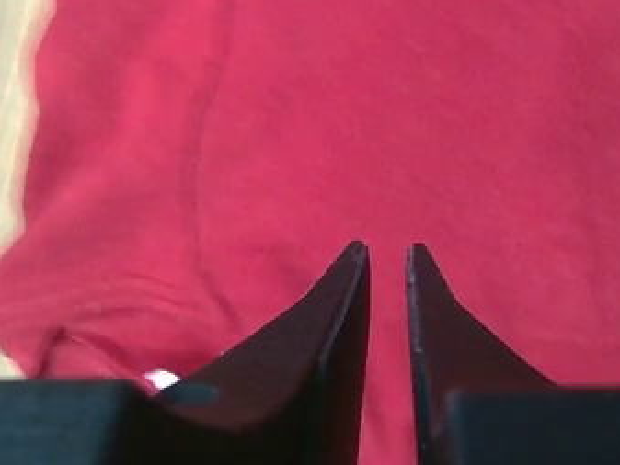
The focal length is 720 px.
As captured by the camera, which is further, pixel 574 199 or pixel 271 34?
pixel 271 34

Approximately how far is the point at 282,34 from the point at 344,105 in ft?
0.11

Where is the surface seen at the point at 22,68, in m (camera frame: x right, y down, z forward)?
(-0.119, -0.069, 0.315)

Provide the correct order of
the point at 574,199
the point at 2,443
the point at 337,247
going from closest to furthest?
the point at 2,443 → the point at 574,199 → the point at 337,247

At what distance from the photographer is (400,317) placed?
257 mm

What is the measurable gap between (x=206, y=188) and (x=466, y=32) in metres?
0.12

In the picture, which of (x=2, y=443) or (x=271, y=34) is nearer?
(x=2, y=443)

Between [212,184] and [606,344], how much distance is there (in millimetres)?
154

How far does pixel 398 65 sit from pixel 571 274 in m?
0.09

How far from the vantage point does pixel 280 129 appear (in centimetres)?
26.0

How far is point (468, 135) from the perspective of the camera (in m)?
0.23

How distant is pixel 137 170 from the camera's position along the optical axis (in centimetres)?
30.0

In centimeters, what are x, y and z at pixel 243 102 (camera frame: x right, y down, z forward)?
(-2.4, -4.7, 26.4)

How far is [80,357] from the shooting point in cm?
35.1

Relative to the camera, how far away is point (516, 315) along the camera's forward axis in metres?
0.23

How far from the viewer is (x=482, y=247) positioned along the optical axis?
0.765 feet

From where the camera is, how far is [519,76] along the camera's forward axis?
0.21 m

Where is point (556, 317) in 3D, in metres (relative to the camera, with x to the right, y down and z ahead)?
(0.080, 0.028, 0.228)

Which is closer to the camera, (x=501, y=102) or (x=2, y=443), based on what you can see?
(x=2, y=443)

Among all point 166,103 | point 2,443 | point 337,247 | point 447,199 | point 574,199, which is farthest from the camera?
point 166,103

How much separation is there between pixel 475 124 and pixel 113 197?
0.16m

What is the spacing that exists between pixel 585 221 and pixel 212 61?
0.14 meters

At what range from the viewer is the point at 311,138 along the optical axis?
0.25m
